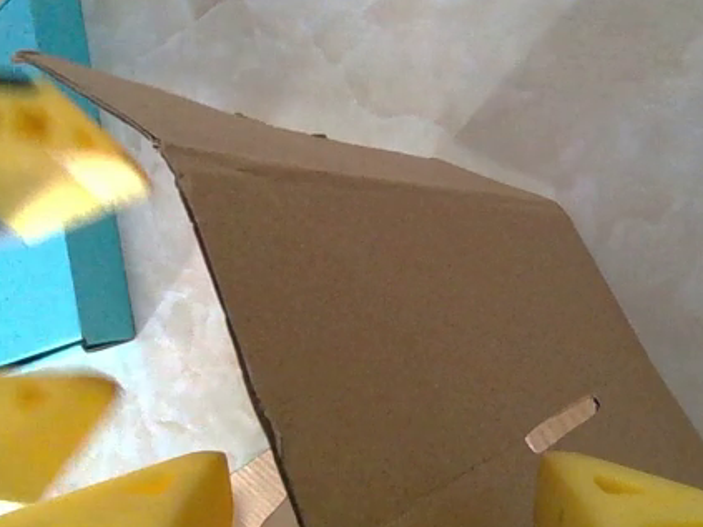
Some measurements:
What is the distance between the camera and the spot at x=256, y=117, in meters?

0.29m, roughly.

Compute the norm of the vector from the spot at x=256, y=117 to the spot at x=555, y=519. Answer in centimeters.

approx 23cm

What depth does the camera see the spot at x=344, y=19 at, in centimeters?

25cm, roughly.

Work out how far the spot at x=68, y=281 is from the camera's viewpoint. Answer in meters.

It's 0.33m away.

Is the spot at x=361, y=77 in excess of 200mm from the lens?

yep

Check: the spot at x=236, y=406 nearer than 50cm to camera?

yep

